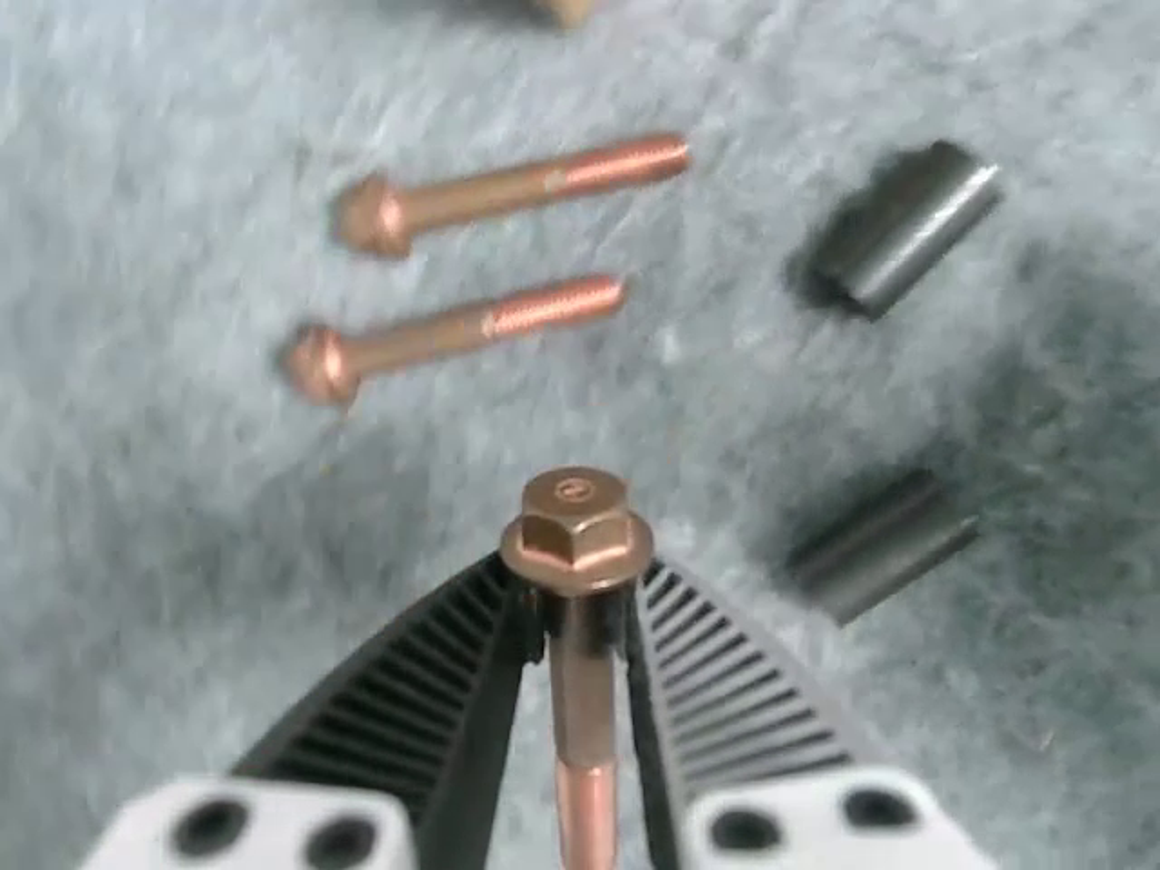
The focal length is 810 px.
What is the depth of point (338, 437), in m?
0.19
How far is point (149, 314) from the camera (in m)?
0.20
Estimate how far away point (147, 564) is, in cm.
20.0
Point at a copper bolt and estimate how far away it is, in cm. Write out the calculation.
Position in the image: (381, 216)
Edge pixels: (340, 223), (672, 176)
Span in pixels = √((672 − 340)² + (223 − 176)²) = 335 px
Physical span ≈ 7.2 cm
Depth = focal length × physical span / span in pixels = 810 × 7.2 / 335 = 17.4 cm
